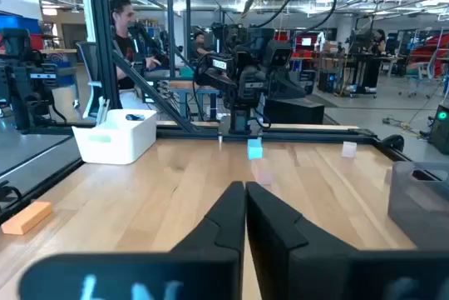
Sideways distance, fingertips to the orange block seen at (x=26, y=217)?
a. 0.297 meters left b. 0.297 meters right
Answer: a
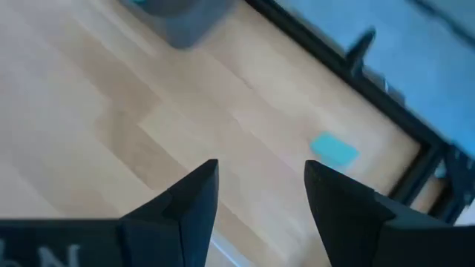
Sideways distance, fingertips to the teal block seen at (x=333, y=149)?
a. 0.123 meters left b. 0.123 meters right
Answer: b
